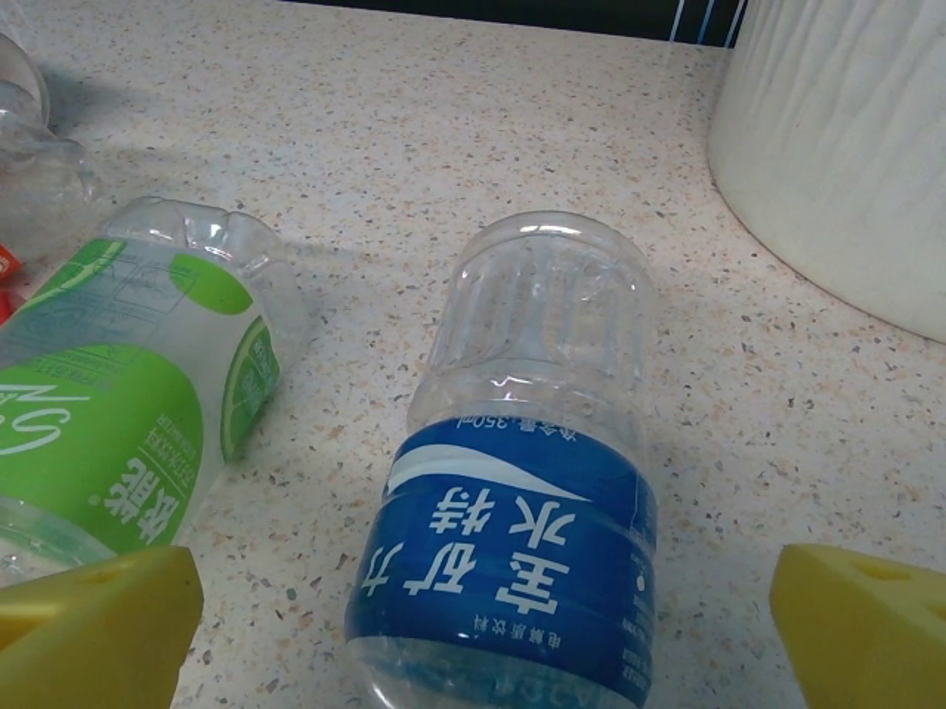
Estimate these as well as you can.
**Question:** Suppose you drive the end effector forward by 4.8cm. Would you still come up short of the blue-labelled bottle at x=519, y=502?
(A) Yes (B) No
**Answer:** (B)

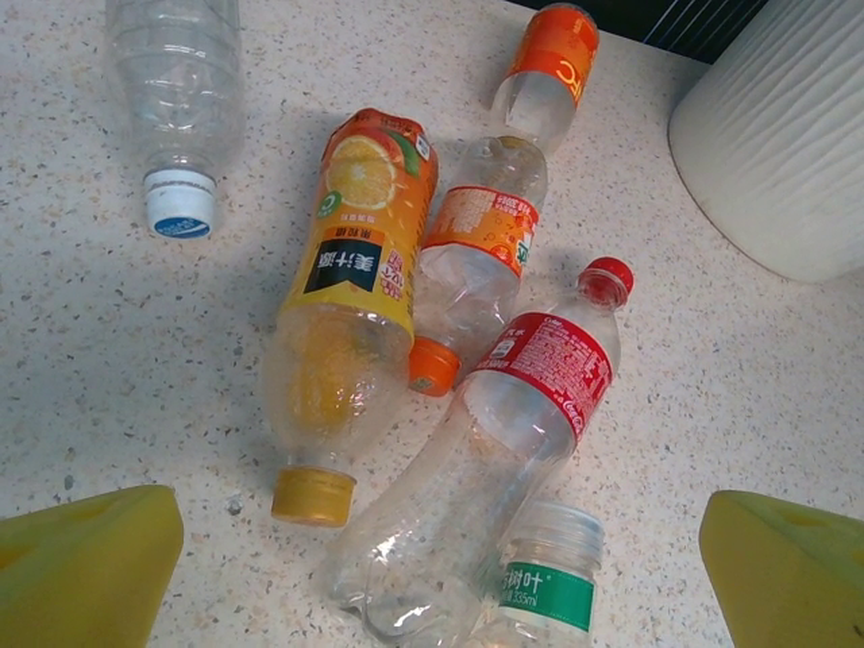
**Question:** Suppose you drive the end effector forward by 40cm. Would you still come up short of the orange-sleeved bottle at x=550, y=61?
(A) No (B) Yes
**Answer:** (A)

